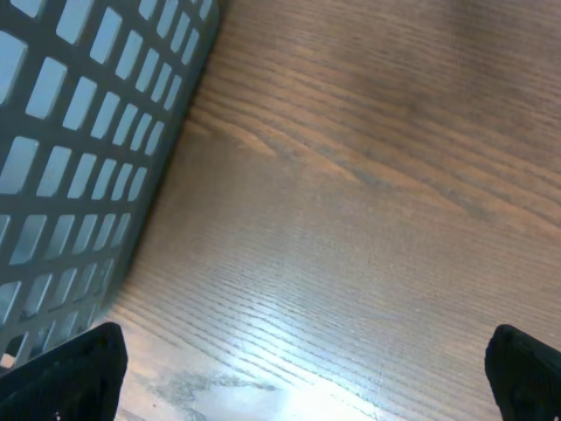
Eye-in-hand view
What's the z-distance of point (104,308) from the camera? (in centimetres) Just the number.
33.8
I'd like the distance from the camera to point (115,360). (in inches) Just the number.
3.9
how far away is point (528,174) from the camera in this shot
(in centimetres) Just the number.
28.3
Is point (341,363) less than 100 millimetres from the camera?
Nope.
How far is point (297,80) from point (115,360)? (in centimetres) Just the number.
27.5
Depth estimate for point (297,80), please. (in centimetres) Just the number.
32.4
